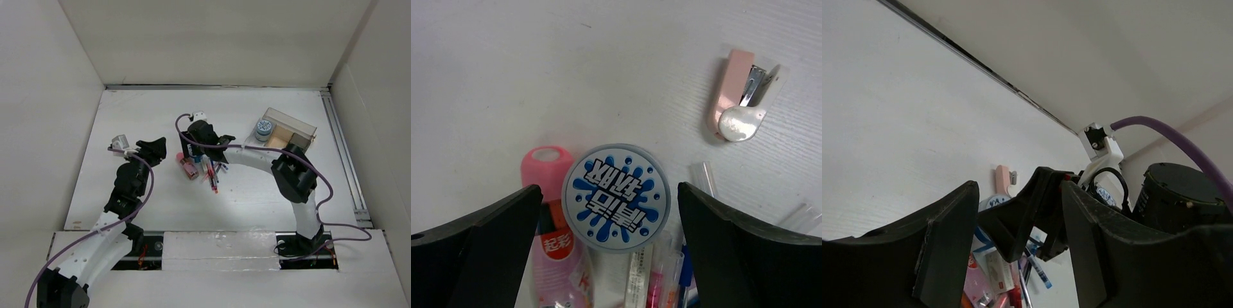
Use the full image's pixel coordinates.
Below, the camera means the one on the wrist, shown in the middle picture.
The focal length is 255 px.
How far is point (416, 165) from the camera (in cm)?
24.4
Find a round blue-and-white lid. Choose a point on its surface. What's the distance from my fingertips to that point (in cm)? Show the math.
Where the fingertips would meet: at (609, 189), depth ≈ 14.9 cm
Round blue-and-white lid: at (616, 199), depth ≈ 14.3 cm
Ahead = object depth − fingertip depth = 14.3 − 14.9 = -0.6 cm
Right of the fingertips ≈ 0.5 cm
Down from the fingertips ≈ 0.5 cm
Total distance = √(ahead² + right² + down²) = √((-0.6)² + 0.5² + 0.5²) = 0.9 cm
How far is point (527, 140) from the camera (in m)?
0.23
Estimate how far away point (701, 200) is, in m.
0.11
